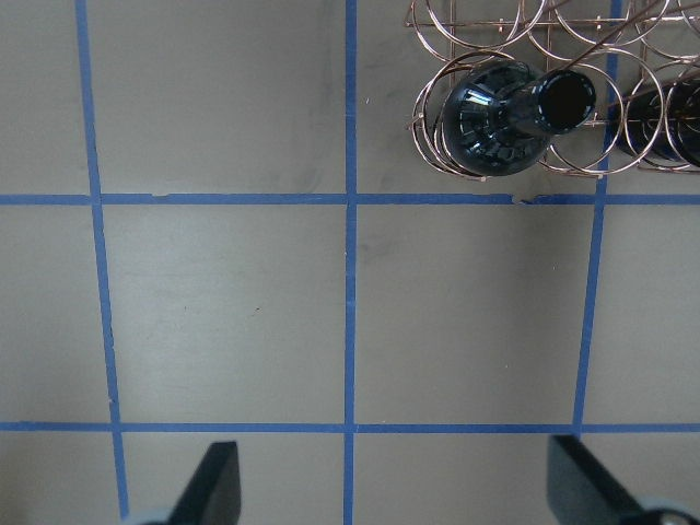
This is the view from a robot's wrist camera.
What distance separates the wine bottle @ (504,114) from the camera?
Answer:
About 273 millimetres
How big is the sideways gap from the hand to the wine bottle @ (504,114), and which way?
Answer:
Right: 70 millimetres
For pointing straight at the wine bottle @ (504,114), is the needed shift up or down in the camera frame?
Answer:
Up
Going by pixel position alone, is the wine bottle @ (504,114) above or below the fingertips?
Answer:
Above
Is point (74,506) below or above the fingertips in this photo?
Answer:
Below
